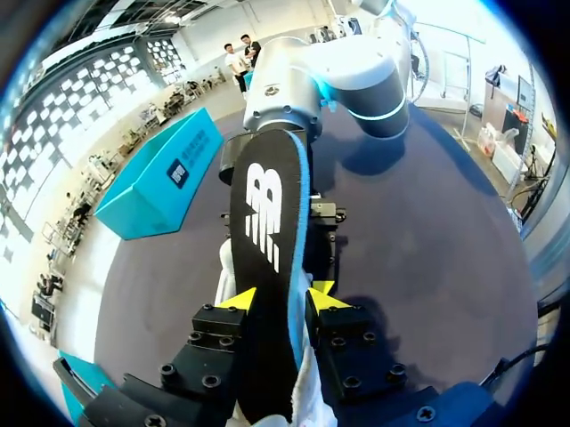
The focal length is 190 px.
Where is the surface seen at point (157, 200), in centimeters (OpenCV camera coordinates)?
(-24.4, -3.4, 30.5)

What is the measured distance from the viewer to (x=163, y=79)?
497.1cm

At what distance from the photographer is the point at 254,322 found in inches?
3.61

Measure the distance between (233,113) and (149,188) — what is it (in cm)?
63.7

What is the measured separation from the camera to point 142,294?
0.281m

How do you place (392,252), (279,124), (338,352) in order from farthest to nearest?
(392,252) > (279,124) > (338,352)

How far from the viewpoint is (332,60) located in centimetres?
15.7

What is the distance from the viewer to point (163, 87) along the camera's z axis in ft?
16.927

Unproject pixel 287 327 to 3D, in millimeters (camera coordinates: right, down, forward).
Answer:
(2, 62, 93)

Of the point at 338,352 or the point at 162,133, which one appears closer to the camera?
the point at 338,352

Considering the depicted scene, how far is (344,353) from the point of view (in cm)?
5.7

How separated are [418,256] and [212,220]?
1.118ft

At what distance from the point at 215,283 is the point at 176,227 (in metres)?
0.177

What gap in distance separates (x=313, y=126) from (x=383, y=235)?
0.526ft

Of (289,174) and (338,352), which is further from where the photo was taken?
(289,174)

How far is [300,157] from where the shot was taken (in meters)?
0.098

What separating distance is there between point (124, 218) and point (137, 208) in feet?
0.301

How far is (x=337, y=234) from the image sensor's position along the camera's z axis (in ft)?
0.798

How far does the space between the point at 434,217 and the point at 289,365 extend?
25.5 centimetres

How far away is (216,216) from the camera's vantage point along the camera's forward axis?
341 millimetres

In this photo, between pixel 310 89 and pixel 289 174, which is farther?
pixel 310 89

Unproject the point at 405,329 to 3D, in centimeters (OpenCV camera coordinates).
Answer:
(13.1, 12.0, 14.4)

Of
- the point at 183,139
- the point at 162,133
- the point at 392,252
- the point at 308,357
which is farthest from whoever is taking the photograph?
the point at 162,133
